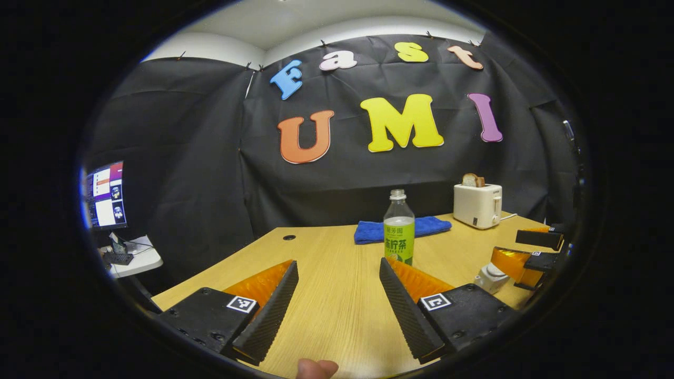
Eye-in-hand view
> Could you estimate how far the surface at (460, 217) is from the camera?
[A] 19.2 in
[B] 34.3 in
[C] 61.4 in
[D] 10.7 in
A
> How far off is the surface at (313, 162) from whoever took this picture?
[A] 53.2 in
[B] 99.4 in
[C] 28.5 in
C
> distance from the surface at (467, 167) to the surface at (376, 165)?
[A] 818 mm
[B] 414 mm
B
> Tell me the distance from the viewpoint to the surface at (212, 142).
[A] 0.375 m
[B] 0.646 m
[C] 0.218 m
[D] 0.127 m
B
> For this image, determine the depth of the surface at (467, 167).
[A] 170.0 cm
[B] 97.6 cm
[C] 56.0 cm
C
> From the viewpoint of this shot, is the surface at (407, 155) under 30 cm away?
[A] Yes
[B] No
B
